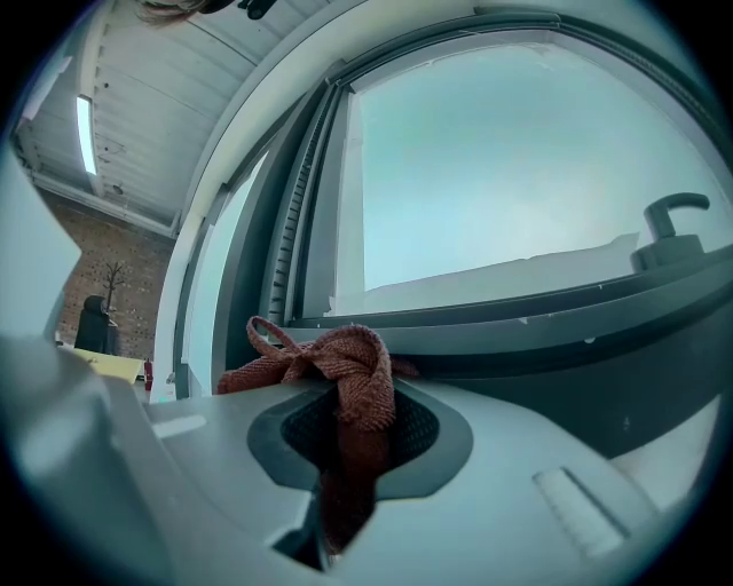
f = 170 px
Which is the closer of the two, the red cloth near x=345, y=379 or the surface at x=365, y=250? the red cloth near x=345, y=379
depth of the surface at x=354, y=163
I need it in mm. 290 millimetres
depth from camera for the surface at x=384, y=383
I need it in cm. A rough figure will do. 7 centimetres
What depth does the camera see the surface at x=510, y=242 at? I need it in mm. 134 millimetres
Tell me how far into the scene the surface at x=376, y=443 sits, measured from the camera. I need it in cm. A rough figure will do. 7 centimetres
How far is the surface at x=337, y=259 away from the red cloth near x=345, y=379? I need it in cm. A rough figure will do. 20 centimetres
